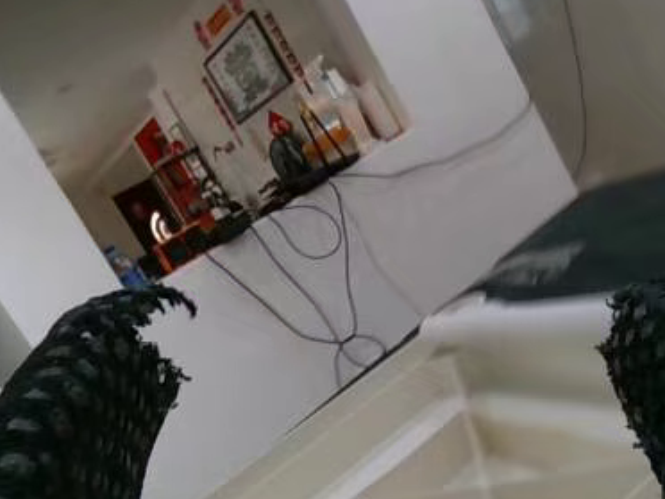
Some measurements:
**Question:** Is the camera more than 3.7 centimetres away from the spot at (108, 424)? Write 1 for yes and 0 for no.
**Answer:** 1

**Question:** How far is the spot at (646, 340) from where the picture was taken (centimeters)? Round it. Spell it out.
**Answer:** Nine centimetres

**Question:** Say how much deeper the spot at (653, 458) sits than the spot at (45, 410). Use centimeters. Round it. Spell it out.
**Answer:** Two centimetres

**Question:** Say the depth of the spot at (338, 437). Use centimeters. Round it. Spell it out.
**Answer:** Fifty-four centimetres

**Question:** How far do you reckon the spot at (653, 458) is from the spot at (45, 410) (centimeters)? Round it. Spell it out.
**Answer:** Seven centimetres

